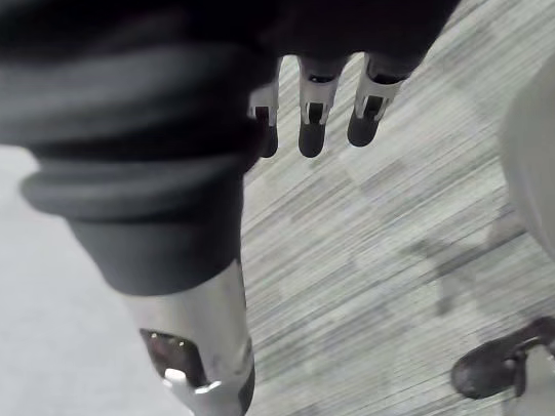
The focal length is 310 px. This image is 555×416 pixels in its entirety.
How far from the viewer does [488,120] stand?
564 millimetres

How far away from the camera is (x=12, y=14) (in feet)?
0.111

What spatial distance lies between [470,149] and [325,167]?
26.5cm

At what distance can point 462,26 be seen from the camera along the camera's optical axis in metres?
0.601

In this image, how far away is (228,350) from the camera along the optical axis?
0.231 ft

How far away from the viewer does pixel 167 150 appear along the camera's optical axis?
0.049 meters

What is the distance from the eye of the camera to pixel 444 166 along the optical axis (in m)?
0.582

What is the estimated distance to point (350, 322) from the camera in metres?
0.608

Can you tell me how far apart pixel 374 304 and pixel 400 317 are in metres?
0.049

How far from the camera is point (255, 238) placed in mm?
720

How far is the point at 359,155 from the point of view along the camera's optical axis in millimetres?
649

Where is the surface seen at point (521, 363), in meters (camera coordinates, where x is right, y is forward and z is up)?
(0.374, 0.466, -0.238)

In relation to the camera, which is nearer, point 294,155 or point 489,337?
point 489,337

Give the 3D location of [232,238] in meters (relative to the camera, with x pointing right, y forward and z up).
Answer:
(-0.009, 0.064, -0.006)

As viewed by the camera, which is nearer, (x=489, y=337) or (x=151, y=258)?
(x=151, y=258)

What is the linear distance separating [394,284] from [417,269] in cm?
4.9

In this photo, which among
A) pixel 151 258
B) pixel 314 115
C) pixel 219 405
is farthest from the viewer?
pixel 314 115

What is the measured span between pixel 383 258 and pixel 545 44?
454 millimetres

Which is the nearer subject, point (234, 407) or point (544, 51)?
point (234, 407)

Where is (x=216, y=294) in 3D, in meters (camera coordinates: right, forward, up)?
(-0.013, 0.064, -0.018)

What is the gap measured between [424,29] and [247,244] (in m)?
0.675

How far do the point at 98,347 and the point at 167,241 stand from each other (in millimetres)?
751

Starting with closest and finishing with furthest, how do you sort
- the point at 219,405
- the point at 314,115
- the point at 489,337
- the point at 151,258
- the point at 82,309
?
1. the point at 151,258
2. the point at 219,405
3. the point at 314,115
4. the point at 489,337
5. the point at 82,309
